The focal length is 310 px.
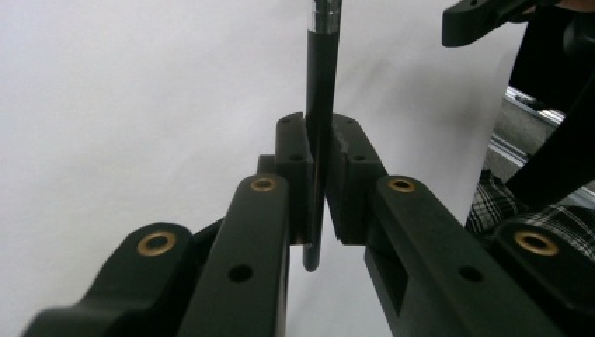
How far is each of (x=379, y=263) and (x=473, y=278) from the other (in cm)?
2.9

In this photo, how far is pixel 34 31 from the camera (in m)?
0.226

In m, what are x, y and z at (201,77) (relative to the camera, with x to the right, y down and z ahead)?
(-0.075, -0.071, 0.238)

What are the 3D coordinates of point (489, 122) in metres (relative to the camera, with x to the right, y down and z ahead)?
(0.182, -0.044, 0.288)

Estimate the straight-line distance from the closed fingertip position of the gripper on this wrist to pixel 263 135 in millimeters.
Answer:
119

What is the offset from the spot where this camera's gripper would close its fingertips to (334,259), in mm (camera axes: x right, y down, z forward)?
(18, 59, 77)

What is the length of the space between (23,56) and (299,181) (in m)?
0.244

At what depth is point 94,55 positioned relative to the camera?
0.744ft

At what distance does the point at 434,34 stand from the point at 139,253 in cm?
38.9

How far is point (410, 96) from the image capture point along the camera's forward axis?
0.282 metres

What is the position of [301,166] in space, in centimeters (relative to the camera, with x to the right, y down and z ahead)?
(0.1, -0.1, 8.6)

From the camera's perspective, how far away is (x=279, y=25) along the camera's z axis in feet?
0.967

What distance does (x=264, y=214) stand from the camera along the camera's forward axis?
7.0 centimetres

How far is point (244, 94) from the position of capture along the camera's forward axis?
239 millimetres

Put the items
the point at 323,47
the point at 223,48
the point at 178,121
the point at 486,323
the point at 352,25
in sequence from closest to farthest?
the point at 486,323, the point at 323,47, the point at 178,121, the point at 223,48, the point at 352,25

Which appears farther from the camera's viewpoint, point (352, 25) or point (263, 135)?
point (352, 25)

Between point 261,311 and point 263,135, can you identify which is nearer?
point 261,311

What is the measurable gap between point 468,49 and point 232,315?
40.2 centimetres

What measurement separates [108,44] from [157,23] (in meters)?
0.046

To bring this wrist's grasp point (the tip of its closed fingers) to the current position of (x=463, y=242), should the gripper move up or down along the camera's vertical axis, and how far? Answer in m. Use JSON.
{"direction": "down", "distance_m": 0.020}

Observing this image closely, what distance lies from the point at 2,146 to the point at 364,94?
254 mm

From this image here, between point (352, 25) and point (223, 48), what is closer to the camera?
point (223, 48)

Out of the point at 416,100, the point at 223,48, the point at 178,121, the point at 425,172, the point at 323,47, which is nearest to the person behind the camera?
the point at 323,47

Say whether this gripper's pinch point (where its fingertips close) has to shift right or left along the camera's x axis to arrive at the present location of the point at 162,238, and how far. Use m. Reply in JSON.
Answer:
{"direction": "left", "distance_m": 0.034}

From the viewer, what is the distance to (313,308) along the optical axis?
0.167 metres

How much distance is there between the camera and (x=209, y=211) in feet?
0.602

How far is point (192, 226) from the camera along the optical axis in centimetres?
17.6
